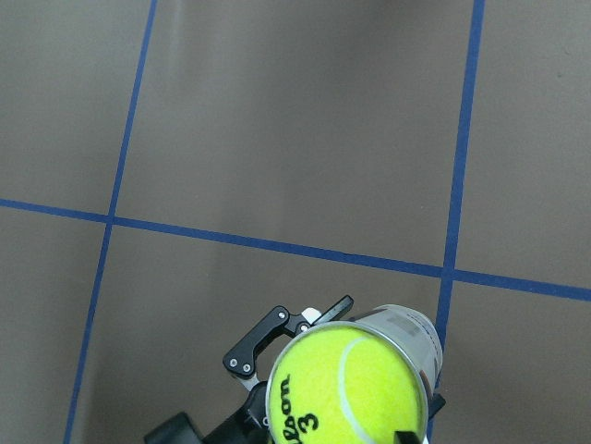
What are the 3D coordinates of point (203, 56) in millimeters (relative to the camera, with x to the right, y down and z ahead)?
(-111, -198, 516)

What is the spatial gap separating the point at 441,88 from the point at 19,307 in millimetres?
589

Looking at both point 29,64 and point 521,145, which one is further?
point 29,64

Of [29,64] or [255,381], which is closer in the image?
[255,381]

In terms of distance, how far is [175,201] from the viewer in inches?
19.80

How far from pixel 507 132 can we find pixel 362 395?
30.3 centimetres

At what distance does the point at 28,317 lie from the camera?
56.3 centimetres

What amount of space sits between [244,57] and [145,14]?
17.2 centimetres

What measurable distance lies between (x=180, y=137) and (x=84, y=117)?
0.535 feet

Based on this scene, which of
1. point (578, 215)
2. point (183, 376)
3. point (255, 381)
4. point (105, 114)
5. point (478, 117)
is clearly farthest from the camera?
point (105, 114)

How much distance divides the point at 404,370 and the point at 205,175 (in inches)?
14.25

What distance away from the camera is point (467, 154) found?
393 mm

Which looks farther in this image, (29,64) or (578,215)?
(29,64)

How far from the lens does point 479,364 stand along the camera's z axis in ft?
1.20

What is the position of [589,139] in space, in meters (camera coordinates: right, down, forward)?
(0.250, -0.069, 0.360)

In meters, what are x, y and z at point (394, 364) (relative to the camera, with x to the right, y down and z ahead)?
(0.043, 0.063, 0.185)

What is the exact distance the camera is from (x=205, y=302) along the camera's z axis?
1.545 ft

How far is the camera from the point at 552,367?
34.8cm

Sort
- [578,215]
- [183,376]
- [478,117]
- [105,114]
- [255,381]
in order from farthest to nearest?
[105,114] → [183,376] → [478,117] → [578,215] → [255,381]

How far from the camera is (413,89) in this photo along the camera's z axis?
1.376 feet

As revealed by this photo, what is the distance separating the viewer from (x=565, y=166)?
364mm

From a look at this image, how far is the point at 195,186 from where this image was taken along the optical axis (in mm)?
495

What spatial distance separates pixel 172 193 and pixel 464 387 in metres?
0.37
